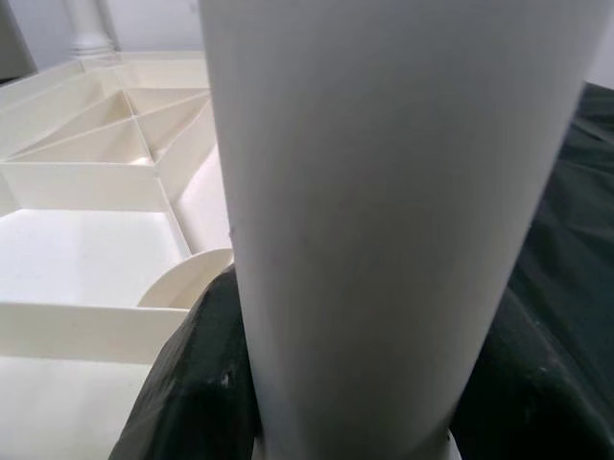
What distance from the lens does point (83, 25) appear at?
49.5cm

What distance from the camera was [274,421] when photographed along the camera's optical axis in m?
0.06

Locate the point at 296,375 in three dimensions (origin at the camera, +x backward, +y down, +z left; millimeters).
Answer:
(-56, 22, 1)

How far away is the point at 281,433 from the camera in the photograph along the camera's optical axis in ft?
0.21

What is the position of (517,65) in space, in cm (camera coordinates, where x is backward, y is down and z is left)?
(-4.5, -1.9, -2.5)

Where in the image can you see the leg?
(385, 211)

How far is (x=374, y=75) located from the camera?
1.79 inches

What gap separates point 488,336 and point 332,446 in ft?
0.10

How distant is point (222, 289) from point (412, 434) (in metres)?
0.04

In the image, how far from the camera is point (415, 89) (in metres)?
0.05

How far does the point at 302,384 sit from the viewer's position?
0.06 metres

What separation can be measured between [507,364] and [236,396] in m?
0.04

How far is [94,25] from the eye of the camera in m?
0.50

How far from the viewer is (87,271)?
8.26 inches
